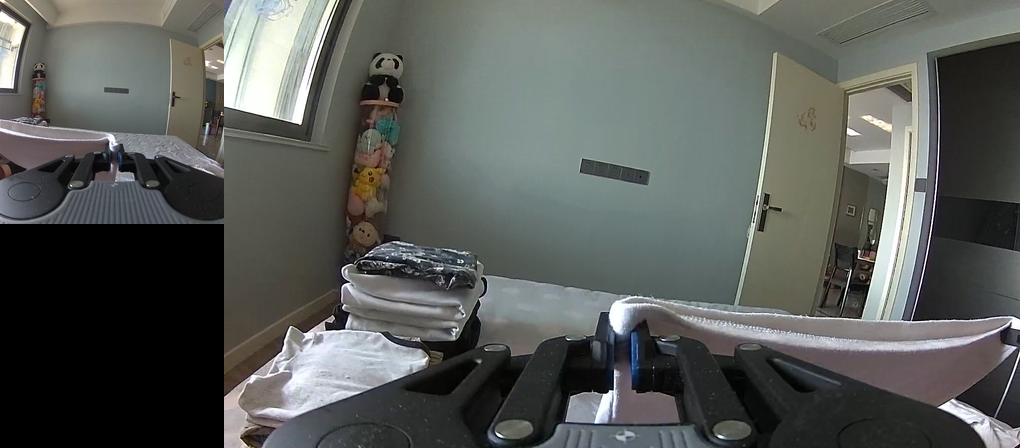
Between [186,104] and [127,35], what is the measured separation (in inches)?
67.99

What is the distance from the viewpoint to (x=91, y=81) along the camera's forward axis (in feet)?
7.654

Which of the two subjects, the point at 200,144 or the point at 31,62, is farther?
the point at 200,144

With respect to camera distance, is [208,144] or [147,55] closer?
[147,55]

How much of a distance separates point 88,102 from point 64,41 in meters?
1.410

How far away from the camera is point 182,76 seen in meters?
2.077

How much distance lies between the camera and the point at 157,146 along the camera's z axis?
3.668 feet

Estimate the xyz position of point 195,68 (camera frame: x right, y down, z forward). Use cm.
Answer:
(165.3, -87.7, 207.1)

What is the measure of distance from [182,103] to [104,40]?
1.871 m

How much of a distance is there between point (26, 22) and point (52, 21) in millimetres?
620

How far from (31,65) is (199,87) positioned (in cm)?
336.2

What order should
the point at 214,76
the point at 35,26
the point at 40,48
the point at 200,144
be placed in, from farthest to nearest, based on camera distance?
the point at 214,76 > the point at 200,144 > the point at 40,48 > the point at 35,26

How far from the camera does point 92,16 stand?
210.9 centimetres

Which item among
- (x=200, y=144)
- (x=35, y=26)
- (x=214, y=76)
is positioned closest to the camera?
(x=35, y=26)

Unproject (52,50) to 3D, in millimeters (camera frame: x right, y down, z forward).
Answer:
(-1262, -1316, 2314)

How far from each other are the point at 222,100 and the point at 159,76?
15.994ft

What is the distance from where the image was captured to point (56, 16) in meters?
2.118

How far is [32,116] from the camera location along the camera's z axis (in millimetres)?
2285

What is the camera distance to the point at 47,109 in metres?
2.420

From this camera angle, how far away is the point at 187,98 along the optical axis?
209.6 cm

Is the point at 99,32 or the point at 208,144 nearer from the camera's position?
the point at 99,32

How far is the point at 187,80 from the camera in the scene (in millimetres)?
2079

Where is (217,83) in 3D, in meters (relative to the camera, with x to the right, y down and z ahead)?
(4.863, -1.361, 4.410)
